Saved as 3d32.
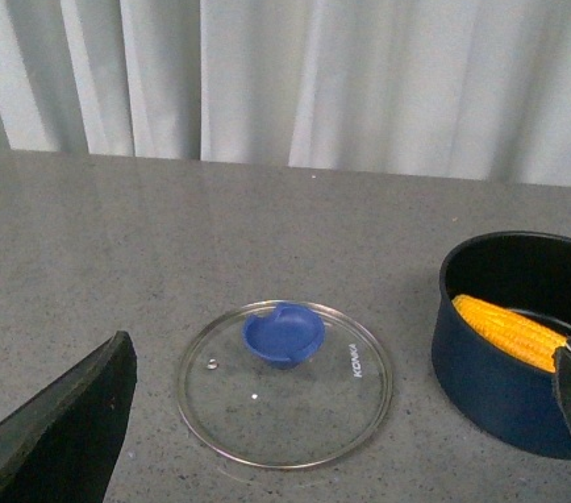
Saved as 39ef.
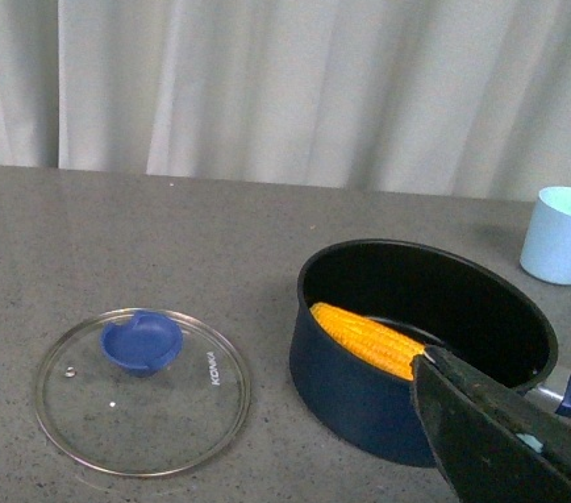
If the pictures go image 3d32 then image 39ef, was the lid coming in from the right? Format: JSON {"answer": "yes"}
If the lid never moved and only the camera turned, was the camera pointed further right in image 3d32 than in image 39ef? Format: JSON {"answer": "no"}
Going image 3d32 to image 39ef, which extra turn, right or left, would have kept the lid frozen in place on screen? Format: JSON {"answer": "left"}
